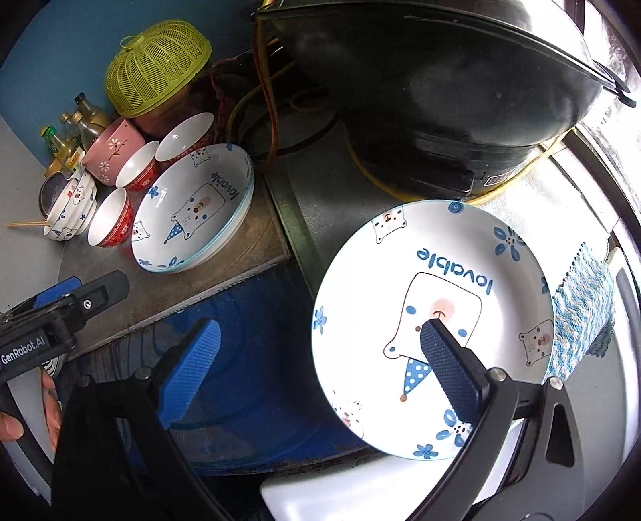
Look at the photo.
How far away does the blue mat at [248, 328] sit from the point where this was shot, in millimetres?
The depth is 220 mm.

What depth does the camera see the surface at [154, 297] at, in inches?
Somewhere near 9.8 in.

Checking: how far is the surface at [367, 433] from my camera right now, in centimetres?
Looks like 11.9 cm.

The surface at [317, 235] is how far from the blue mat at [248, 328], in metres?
0.108 m or so.

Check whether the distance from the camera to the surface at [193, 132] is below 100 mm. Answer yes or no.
No

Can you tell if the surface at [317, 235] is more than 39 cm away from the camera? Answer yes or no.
No

